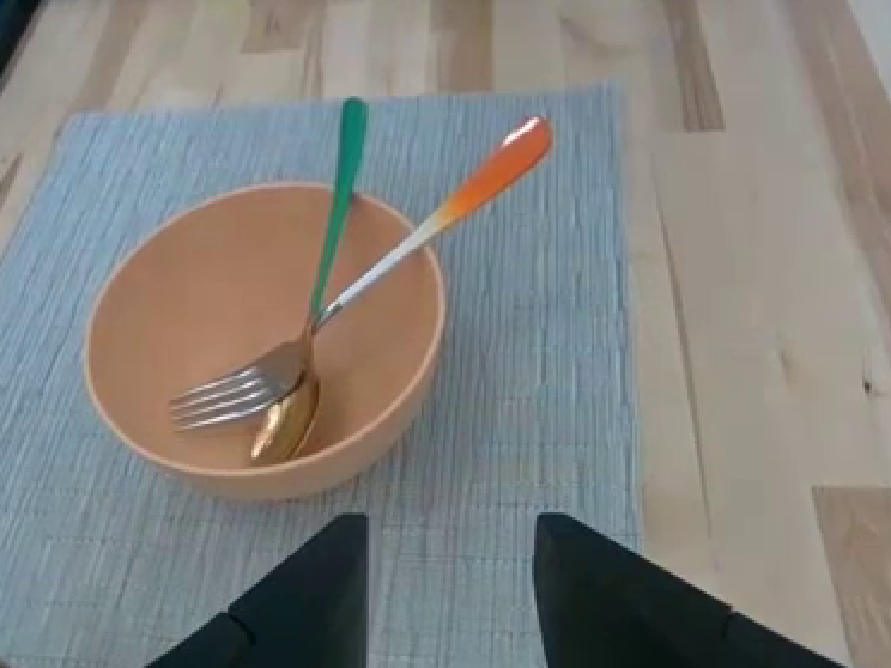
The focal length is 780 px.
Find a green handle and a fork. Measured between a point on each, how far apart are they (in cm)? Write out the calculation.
Green handle: at (341, 192), depth ≈ 33.7 cm
Fork: at (223, 401), depth ≈ 34.7 cm
Difference in the image plane ≈ 10.5 cm
Depth difference = 34.7 − 33.7 = 1.0 cm
Total distance = √(difference in the image plane² + depth difference²) = √(10.5² + 1.0²) = 10.5 cm
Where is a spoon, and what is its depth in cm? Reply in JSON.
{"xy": [281, 434], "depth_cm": 33.7}
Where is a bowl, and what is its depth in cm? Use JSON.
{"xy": [207, 290], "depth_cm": 36.1}
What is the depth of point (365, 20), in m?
0.536
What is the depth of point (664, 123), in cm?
44.4
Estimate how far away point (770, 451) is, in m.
0.329
